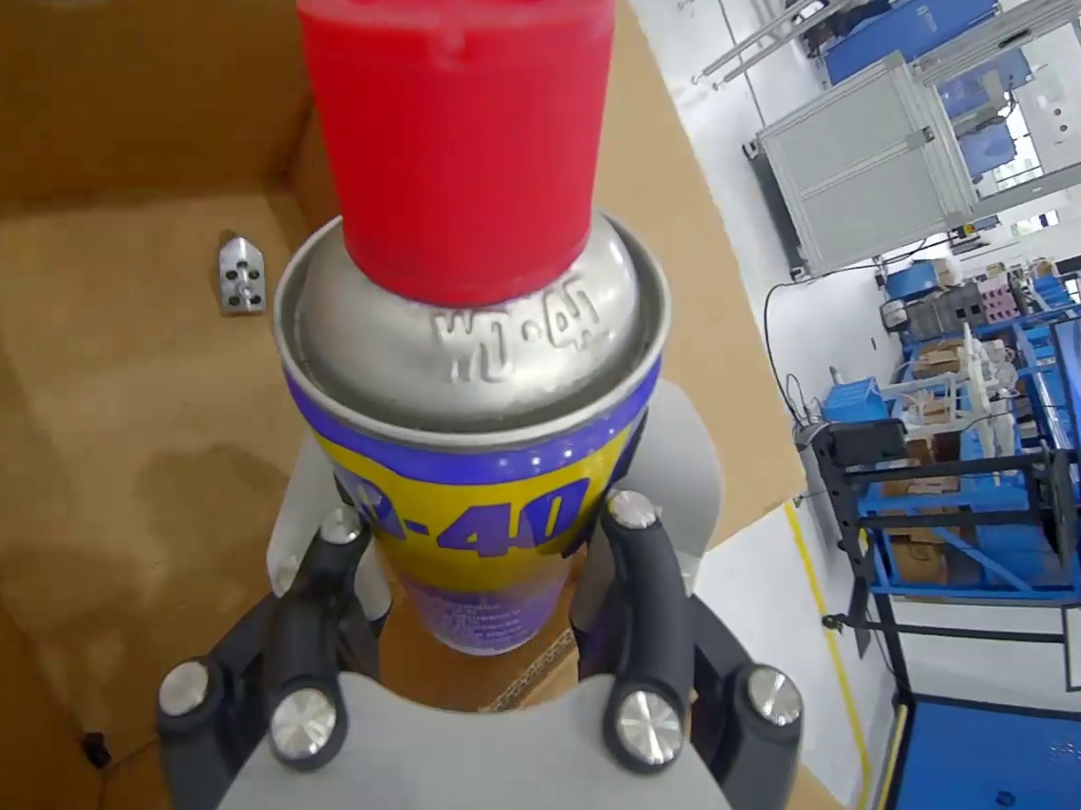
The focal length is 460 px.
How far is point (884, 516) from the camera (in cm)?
216.3
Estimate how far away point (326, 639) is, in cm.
7.1
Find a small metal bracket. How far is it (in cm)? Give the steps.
Pixel: (240, 263)
Edges: (238, 236), (244, 314)
Apparent size = sqrt((244 - 238)^2 + (314 - 236)^2) = 78 px
Real size ≈ 4.4 cm
Distance from the camera = focal length * real size / apparent size = 460 * 4.4 / 78 = 25.9 cm
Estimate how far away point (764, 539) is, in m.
1.87
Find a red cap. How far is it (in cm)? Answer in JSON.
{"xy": [457, 99], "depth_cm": 4.3}
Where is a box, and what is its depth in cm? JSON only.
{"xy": [105, 99], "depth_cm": 18.7}
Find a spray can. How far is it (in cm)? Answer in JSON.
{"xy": [469, 334], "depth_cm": 6.0}
